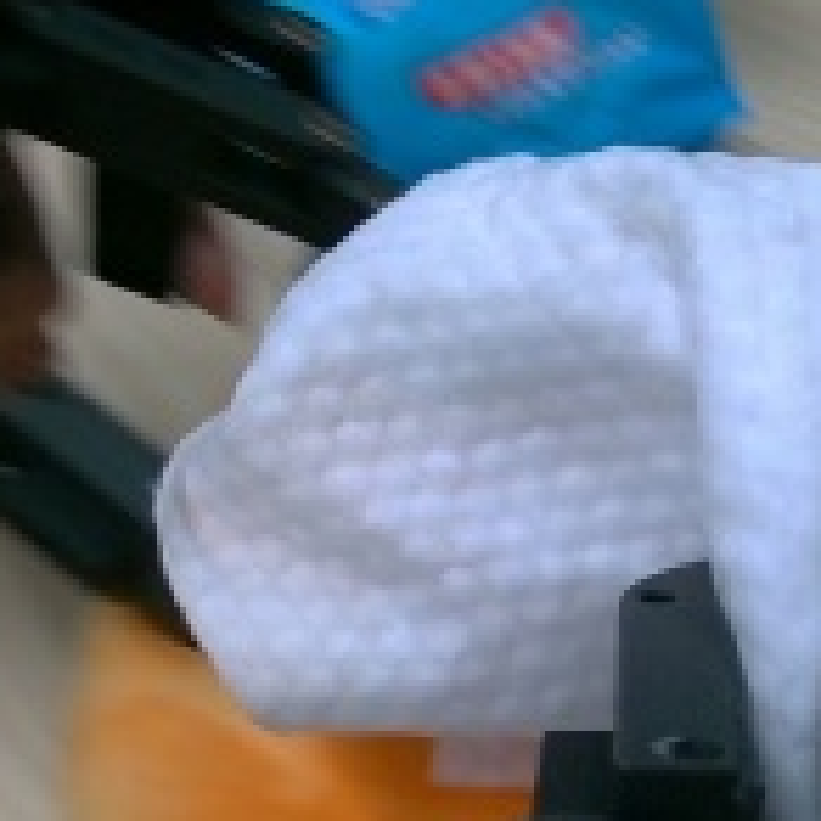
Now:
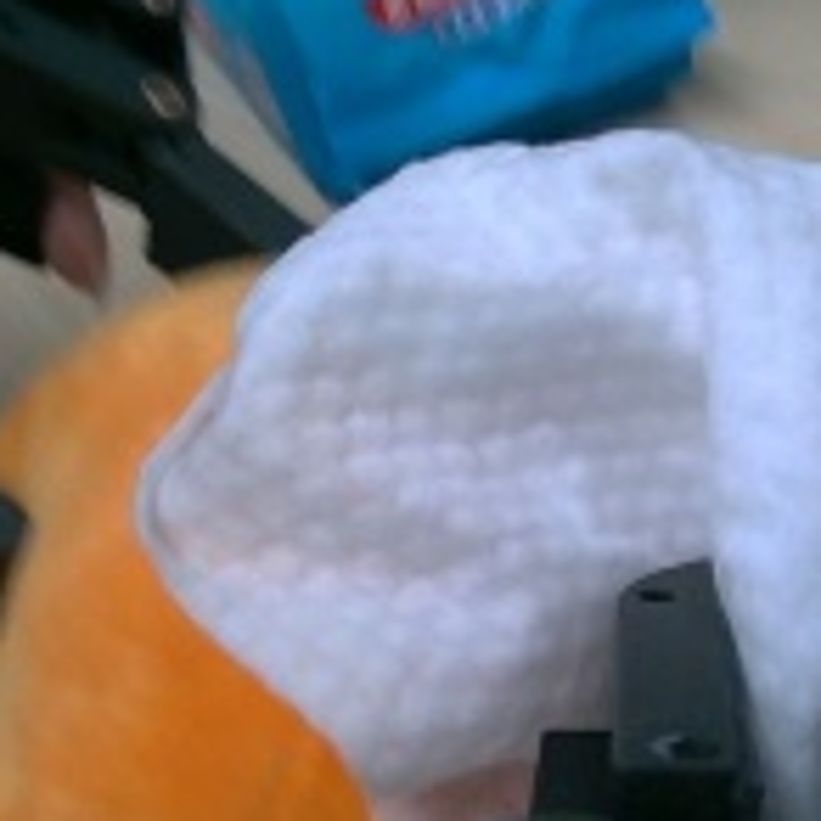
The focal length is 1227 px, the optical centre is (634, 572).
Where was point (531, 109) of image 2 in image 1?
hidden
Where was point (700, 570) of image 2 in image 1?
moved
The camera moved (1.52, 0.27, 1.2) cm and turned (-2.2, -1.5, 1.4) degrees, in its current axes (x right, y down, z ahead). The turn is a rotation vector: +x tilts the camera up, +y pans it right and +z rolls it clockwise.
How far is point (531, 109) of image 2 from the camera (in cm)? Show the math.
Match in image 1: hidden, so can't triangulate
Depth: about 31.9 cm
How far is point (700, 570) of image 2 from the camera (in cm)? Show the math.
Match in image 1: it moved, so can't triangulate
Depth: about 10.3 cm
